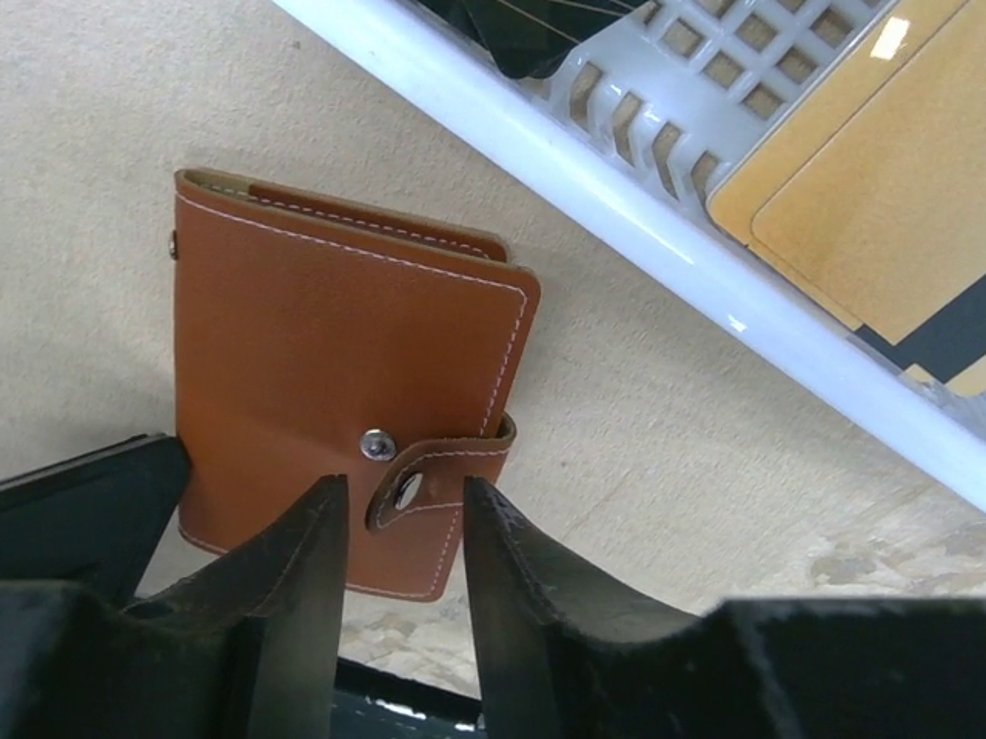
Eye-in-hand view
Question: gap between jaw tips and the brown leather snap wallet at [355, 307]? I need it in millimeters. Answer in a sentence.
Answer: The brown leather snap wallet at [355, 307] lies roughly 43 mm from the fingertips.

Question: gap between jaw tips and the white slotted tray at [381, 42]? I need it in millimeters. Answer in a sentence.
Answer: The white slotted tray at [381, 42] lies roughly 92 mm from the fingertips.

